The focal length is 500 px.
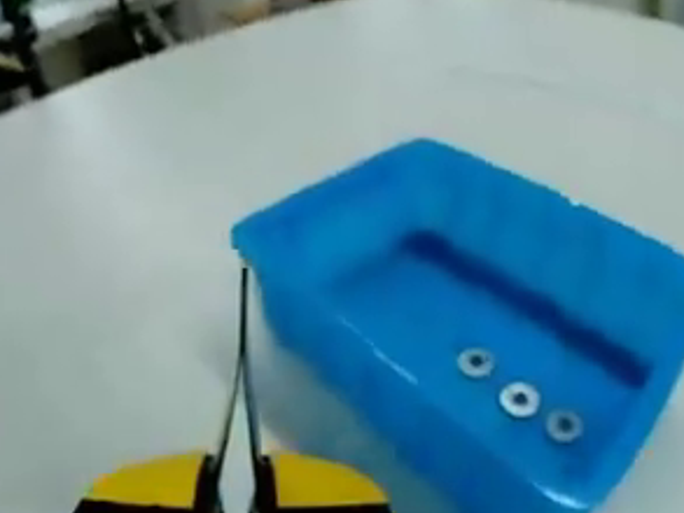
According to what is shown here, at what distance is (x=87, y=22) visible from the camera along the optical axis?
5.116ft

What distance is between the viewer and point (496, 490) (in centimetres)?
13.0

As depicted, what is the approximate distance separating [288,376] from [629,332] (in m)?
0.151

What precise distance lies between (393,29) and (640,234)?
24.50 inches

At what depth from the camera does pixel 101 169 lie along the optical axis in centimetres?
38.2

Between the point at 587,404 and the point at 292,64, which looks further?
the point at 292,64

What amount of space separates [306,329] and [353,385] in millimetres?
28

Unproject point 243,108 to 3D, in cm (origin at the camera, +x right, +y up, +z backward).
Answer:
(-9.4, 14.6, -46.4)

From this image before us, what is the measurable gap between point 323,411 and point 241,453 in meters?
0.036

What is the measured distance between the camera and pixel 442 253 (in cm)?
26.1

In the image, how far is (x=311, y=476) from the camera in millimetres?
93

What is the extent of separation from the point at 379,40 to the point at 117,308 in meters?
0.542

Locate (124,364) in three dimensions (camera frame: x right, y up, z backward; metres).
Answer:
(-0.099, -0.053, -0.211)

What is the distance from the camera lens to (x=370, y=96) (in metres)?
0.464

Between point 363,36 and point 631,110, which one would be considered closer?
point 631,110

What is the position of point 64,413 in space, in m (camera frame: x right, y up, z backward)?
(-0.118, -0.073, -0.186)

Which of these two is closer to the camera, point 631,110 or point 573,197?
point 573,197

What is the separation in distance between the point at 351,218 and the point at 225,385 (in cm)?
9.9

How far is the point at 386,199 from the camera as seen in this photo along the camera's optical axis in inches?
9.92

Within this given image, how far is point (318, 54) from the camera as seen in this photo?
60.7 centimetres

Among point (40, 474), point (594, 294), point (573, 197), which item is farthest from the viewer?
point (573, 197)

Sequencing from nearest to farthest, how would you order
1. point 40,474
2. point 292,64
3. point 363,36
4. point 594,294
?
1. point 40,474
2. point 594,294
3. point 292,64
4. point 363,36

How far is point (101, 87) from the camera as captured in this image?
610 millimetres
